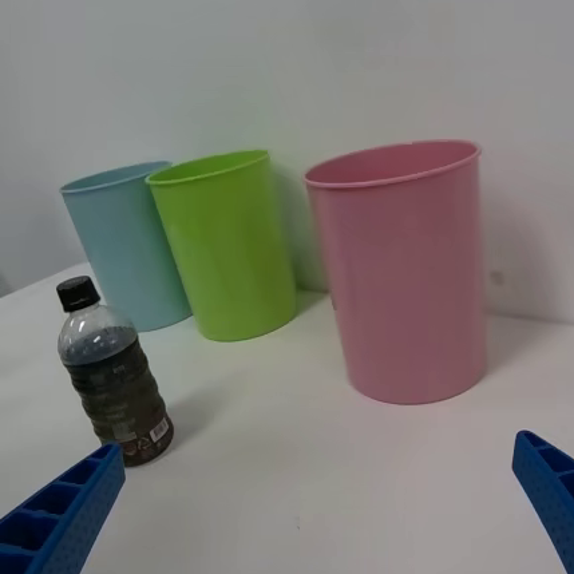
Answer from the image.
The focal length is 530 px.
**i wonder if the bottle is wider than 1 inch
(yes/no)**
Yes.

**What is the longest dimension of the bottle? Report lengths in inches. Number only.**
7.3

